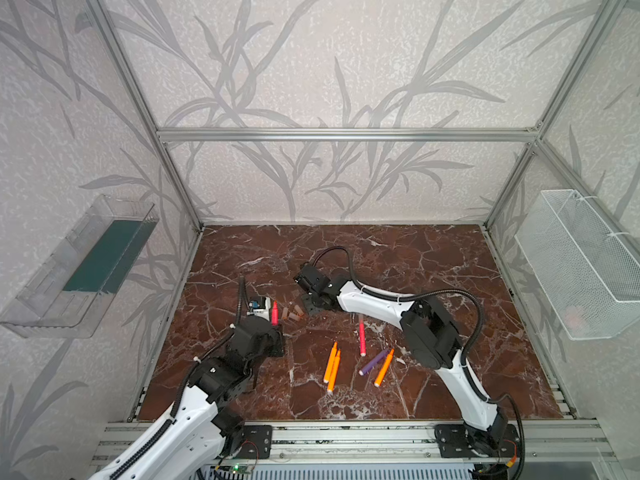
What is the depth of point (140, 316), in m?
0.920
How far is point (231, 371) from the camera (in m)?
0.566
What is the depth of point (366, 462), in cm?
72.8
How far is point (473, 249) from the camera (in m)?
1.162
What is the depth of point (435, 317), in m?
0.613
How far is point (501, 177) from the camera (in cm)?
112.1
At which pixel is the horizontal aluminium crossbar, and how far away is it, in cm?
(164, 135), 95.5 cm
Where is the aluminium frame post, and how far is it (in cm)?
(151, 122), 91.5 cm
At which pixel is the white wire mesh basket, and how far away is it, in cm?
(589, 294), 78.4 cm
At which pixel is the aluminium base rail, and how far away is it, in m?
(251, 443), 0.746 m
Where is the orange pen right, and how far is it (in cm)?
(381, 375), 85.1 cm
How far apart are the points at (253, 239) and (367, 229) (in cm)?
45.0
